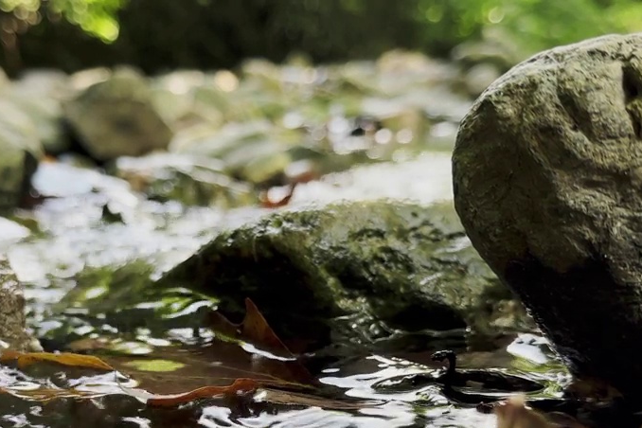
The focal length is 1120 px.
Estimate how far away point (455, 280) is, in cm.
62.9
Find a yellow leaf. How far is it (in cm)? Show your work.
Location: (57, 359)
Edge pixels: (0, 356), (111, 365)
Apparent span = √((111 − 0)² + (365 − 356)²) = 111 px
Actual span ≈ 5.5 cm
Distance from the camera = focal length × actual span ÷ apparent span = 1120 × 5.5 ÷ 111 = 55.5 cm
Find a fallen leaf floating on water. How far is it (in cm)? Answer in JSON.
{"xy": [191, 369], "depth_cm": 54.6}
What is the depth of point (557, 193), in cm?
44.7
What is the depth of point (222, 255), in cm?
65.2
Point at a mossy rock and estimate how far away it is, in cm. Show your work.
Location: (348, 271)
Edge pixels: (174, 268), (494, 276)
Apparent span = √((494 − 174)² + (276 − 268)²) = 320 px
Actual span ≈ 17.9 cm
Distance from the camera = focal length × actual span ÷ apparent span = 1120 × 17.9 ÷ 320 = 62.6 cm
